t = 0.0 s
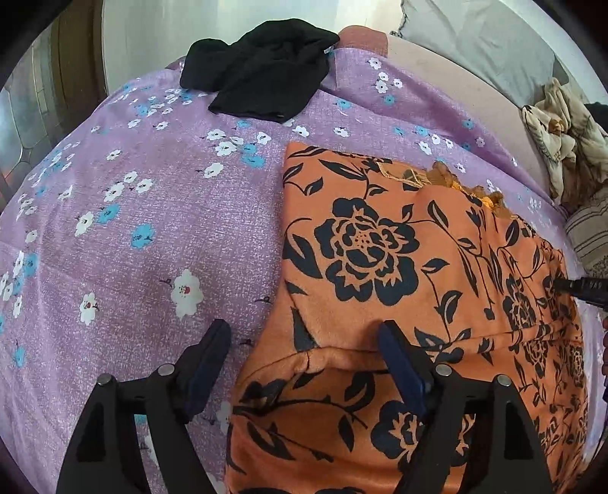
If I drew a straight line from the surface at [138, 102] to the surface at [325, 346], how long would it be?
distance from the surface at [138, 102] to the surface at [325, 346] is roughly 49.5 cm
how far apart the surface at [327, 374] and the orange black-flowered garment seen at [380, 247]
The Euclidean distance from the surface at [327, 374] to the orange black-flowered garment seen at [380, 247] measures 8.2 cm.
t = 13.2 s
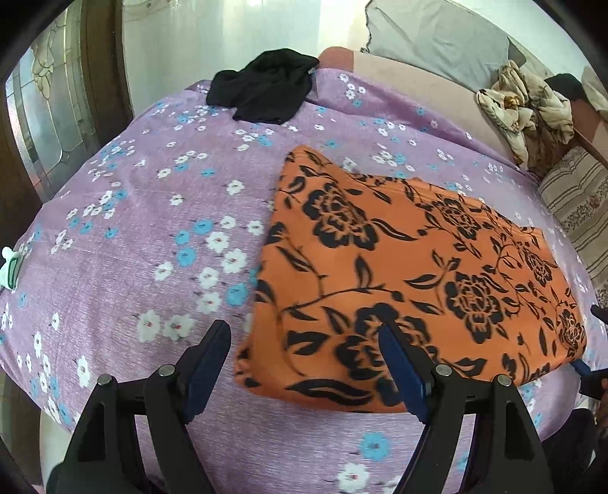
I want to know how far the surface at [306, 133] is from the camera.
The distance between the lens and the surface at [306, 133] is 40.7 cm.
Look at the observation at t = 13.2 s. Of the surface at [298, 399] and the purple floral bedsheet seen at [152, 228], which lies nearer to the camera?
Measured from the camera, the closer of the surface at [298, 399] and the purple floral bedsheet seen at [152, 228] is the surface at [298, 399].
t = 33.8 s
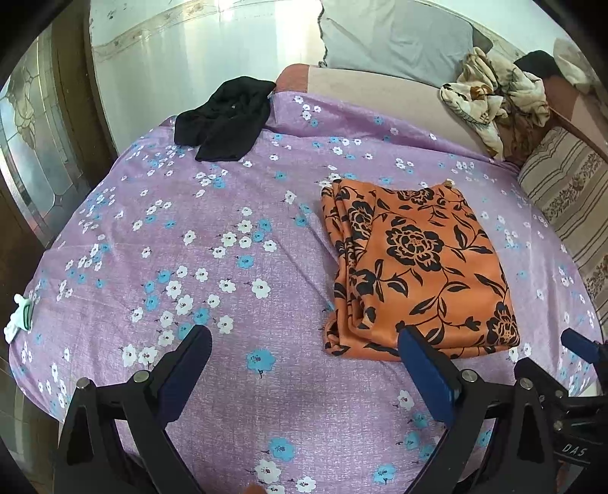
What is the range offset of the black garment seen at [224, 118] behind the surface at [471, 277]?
How much farther the black garment seen at [224, 118] is than the surface at [471, 277] from the camera: 26.4 cm.
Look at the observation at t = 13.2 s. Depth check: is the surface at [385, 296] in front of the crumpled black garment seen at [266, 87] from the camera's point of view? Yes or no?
Yes.
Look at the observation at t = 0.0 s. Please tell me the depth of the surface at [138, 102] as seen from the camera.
The distance from the camera to the surface at [138, 102] comes out to 27.7 cm.
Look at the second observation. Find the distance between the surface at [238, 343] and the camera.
In camera coordinates, the surface at [238, 343] has a depth of 15.6 cm.
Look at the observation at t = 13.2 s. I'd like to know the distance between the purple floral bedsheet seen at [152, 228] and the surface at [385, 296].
distance from the purple floral bedsheet seen at [152, 228] to the surface at [385, 296] is roughly 24.1 cm
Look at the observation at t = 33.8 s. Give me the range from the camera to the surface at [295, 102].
Measured from the camera, the surface at [295, 102] is 53.4 cm away.
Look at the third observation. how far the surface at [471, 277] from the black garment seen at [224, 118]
Straight-line distance, the surface at [471, 277] to the black garment seen at [224, 118]: 61.6 cm.
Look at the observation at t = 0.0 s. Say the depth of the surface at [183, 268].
Relative to the camera, the surface at [183, 268] sits at a depth of 13.3 cm.
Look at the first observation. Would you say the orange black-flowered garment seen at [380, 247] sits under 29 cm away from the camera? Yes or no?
Yes.
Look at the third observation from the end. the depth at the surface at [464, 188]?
The surface at [464, 188] appears at a camera distance of 24.3 cm.
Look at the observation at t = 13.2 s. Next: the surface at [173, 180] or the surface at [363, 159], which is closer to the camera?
Of the surface at [173, 180] and the surface at [363, 159], the shallower in depth is the surface at [173, 180].
